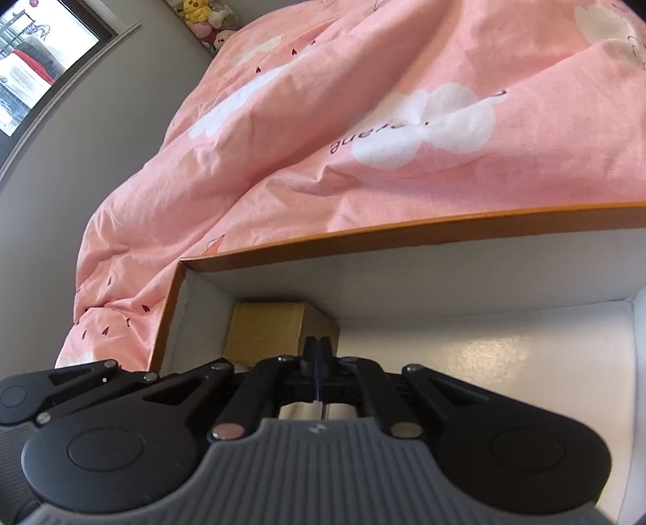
| nearest to cam (pixel <114, 177>|pixel <419, 51>) | pixel <419, 51> |
| distance from camera to pixel <361, 435> | 0.06 meters |
| pixel <502, 480> compared to pixel <77, 393>, nearer | pixel <502, 480> |
| farther target (pixel <290, 214>, pixel <137, 195>) | pixel <137, 195> |
